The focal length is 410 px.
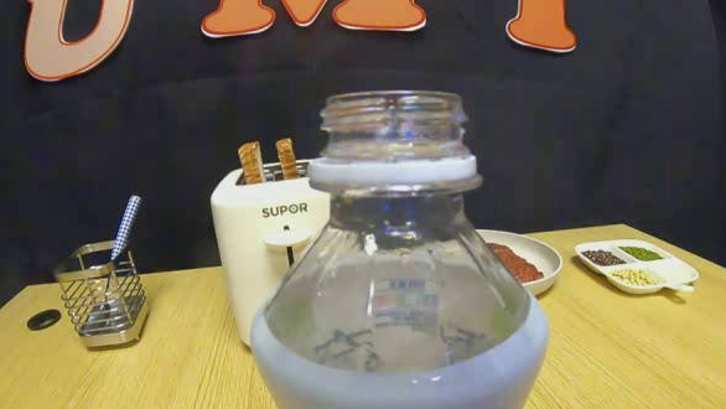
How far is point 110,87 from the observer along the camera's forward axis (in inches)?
20.32

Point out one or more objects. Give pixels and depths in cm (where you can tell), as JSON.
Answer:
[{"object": "white toaster", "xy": [264, 248], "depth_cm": 28.0}, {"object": "small dark disc", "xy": [43, 320]}, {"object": "white divided dish", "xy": [638, 267], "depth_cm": 44.4}, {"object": "round plate", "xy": [525, 260], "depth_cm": 47.2}, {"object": "wire holder", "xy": [102, 298]}, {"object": "bottle", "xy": [395, 360], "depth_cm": 6.3}]

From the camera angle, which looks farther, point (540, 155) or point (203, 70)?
point (540, 155)

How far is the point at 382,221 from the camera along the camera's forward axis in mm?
75

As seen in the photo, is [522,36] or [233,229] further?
[522,36]

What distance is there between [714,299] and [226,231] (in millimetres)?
550

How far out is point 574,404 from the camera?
0.235 metres

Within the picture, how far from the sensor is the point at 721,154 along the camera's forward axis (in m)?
0.748

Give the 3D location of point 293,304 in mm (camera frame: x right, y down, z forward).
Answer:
(-14, 22, 77)

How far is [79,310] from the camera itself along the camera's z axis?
1.024 ft

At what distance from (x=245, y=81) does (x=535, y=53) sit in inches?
18.61

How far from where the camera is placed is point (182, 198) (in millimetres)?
572

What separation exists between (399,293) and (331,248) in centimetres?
1.8

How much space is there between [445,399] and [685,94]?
1.025 m

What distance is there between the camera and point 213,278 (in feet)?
1.536

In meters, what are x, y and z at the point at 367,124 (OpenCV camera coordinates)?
(0.001, -0.017, 0.076)

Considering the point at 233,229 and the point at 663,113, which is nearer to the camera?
the point at 233,229

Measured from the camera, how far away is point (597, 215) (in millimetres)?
714
